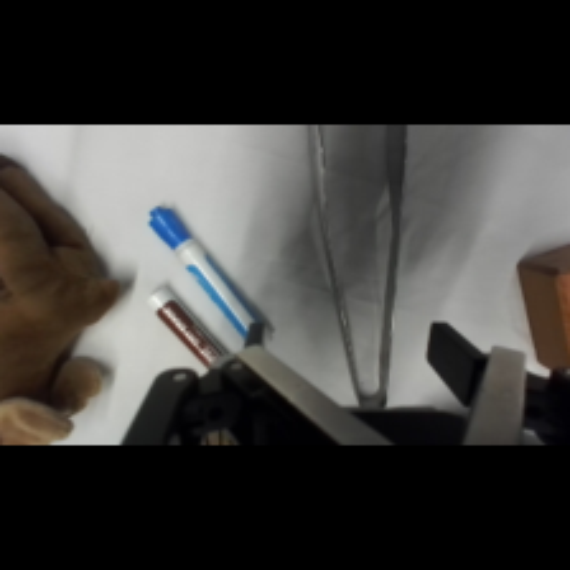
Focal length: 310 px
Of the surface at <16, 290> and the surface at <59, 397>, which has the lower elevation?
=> The surface at <59, 397>.
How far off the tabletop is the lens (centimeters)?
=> 23.0 centimeters.
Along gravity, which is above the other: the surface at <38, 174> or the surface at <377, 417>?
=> The surface at <377, 417>.
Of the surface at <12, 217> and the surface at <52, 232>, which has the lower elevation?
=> The surface at <52, 232>.
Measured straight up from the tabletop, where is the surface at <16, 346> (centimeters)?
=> 4.5 centimeters.
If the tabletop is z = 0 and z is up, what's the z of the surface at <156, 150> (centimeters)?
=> 0.0 centimeters.
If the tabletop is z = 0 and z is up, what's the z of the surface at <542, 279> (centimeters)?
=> 2.4 centimeters.
